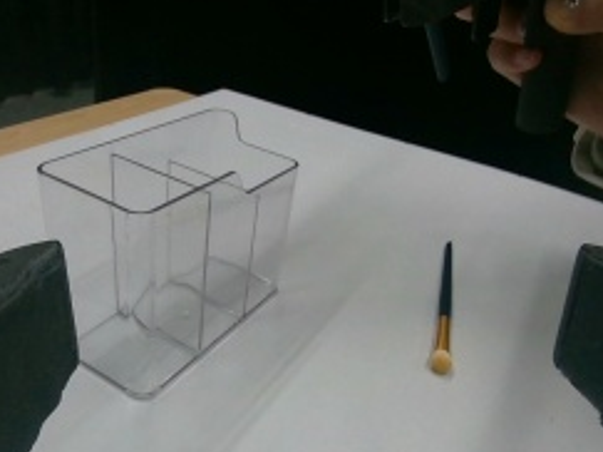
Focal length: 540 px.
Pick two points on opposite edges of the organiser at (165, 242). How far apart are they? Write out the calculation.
Real size ≈ 11.7 cm
Edges: (147, 127), (215, 343)
Size in pixels = √((215 - 147)² + (343 - 127)²) = 226 px
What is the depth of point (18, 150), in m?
0.50
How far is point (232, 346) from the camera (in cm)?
30.0
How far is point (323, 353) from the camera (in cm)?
30.5
